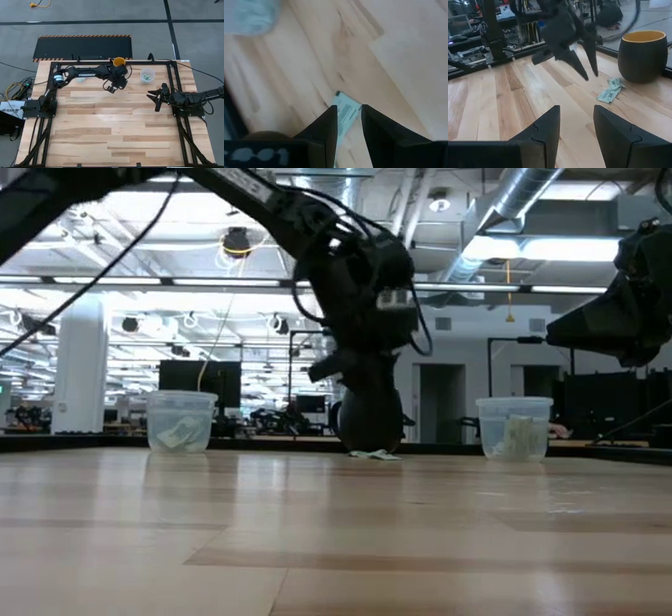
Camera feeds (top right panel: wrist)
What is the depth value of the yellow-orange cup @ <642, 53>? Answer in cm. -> Close to 30.8 cm.
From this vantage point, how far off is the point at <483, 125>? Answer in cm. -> The camera is 34.2 cm from the point at <483, 125>.
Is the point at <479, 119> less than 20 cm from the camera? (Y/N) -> N.
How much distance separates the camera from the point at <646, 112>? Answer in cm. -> That's 28.0 cm.
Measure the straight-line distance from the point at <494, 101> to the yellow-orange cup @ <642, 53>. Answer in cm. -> I get 38.9 cm.
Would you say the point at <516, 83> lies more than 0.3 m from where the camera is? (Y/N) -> Y.
